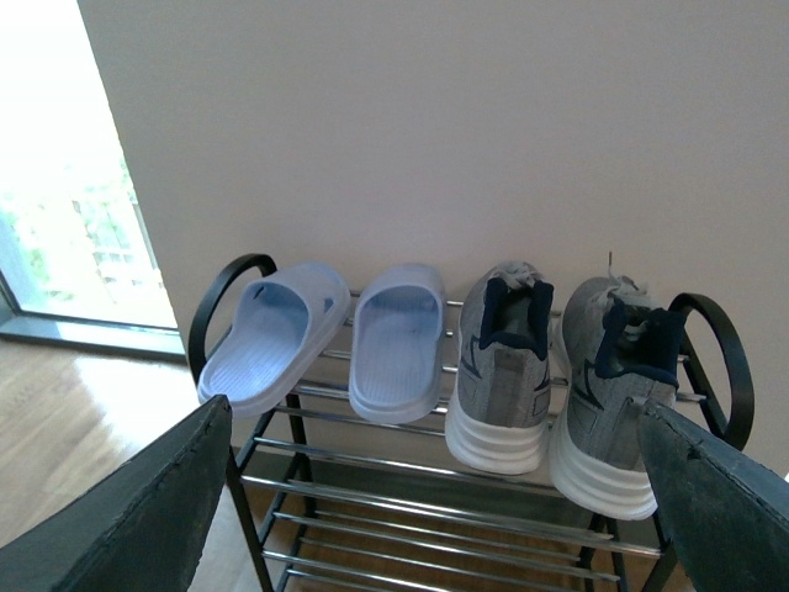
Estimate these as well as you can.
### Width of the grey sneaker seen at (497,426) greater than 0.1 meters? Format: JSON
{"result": false}

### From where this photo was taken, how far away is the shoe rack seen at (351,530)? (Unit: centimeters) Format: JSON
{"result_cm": 88.0}

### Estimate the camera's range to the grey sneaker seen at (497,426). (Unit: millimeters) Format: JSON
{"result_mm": 362}

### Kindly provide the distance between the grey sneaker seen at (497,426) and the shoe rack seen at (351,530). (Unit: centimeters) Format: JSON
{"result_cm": 62.8}

